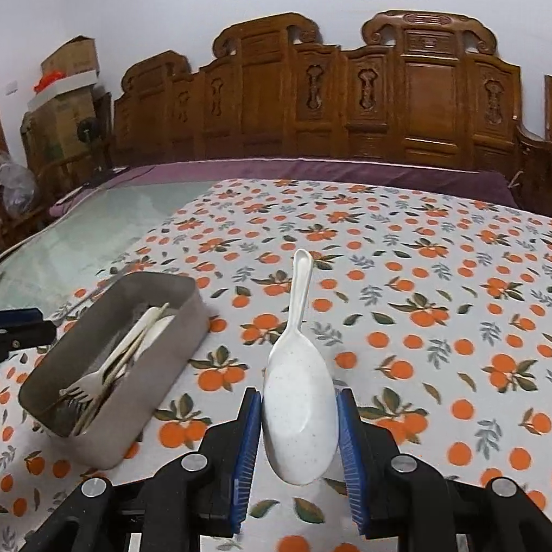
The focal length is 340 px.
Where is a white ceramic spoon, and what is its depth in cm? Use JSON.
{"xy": [301, 420], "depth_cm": 11.0}
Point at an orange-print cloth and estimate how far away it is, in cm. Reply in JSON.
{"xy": [485, 331], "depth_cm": 31.1}
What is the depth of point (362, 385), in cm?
28.4
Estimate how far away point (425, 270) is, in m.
0.403
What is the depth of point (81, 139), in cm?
138.5
